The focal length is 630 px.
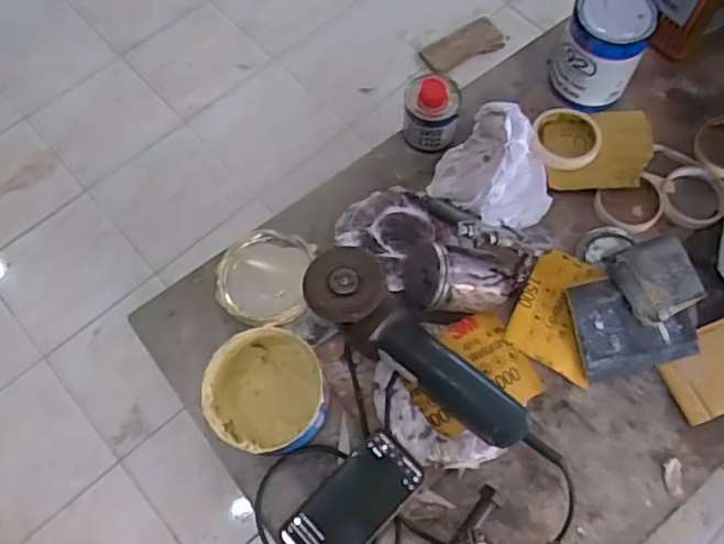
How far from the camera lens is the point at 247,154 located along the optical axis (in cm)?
157.0

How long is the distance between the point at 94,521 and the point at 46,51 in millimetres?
1218

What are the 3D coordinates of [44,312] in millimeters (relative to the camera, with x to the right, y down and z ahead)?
(-708, 90, 1415)

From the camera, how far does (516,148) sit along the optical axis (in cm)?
72.7

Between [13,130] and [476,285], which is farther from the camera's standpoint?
[13,130]

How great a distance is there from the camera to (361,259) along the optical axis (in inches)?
28.23

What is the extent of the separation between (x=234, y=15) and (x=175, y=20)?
16.6 cm

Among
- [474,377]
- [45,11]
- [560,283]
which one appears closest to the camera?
[474,377]

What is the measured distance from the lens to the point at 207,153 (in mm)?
1584

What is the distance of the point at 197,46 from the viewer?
1.742 metres

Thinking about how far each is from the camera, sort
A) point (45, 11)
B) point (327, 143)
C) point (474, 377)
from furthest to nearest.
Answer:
point (45, 11) → point (327, 143) → point (474, 377)

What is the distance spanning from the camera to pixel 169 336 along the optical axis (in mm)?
772

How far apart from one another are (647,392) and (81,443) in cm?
109.7

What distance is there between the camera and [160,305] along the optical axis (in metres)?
0.789

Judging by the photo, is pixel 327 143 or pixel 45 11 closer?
pixel 327 143

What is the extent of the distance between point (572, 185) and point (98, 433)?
3.455 feet

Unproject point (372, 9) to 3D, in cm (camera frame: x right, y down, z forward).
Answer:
(2.8, -71.4, 172.8)

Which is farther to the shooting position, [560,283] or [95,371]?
[95,371]

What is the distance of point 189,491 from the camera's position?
4.179 feet

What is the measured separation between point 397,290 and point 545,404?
0.215 meters

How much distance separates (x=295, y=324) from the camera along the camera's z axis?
2.560 ft

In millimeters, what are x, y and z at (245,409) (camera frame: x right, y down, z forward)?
(-132, 156, 723)

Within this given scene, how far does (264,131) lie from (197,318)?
0.919m
